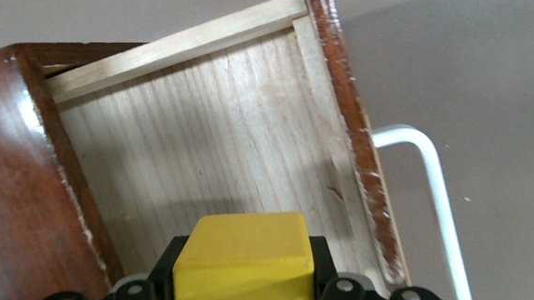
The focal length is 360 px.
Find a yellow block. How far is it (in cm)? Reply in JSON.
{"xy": [245, 265], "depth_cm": 12.7}
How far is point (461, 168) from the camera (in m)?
0.332
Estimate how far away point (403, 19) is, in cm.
31.3
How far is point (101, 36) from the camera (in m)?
0.361
